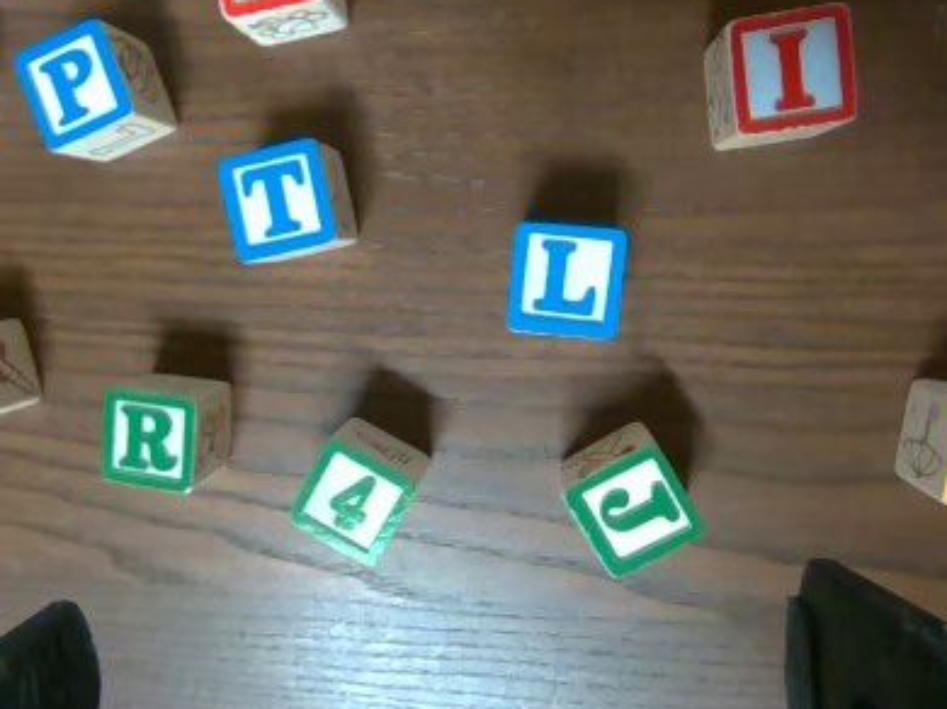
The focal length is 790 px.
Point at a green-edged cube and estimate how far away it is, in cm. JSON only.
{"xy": [630, 506], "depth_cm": 22.1}
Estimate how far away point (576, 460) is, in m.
0.245
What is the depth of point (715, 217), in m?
0.237
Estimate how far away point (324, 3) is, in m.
0.220
